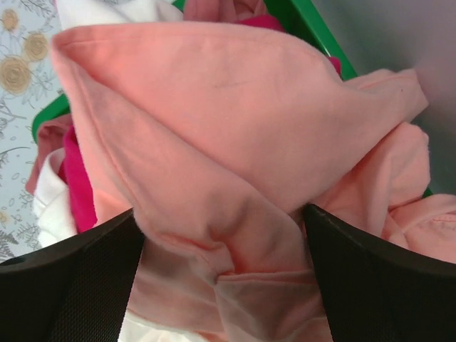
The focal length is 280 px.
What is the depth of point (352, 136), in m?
0.137
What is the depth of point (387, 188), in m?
0.141
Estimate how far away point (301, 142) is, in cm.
13.1
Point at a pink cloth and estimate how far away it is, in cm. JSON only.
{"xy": [51, 131], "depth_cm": 22.8}
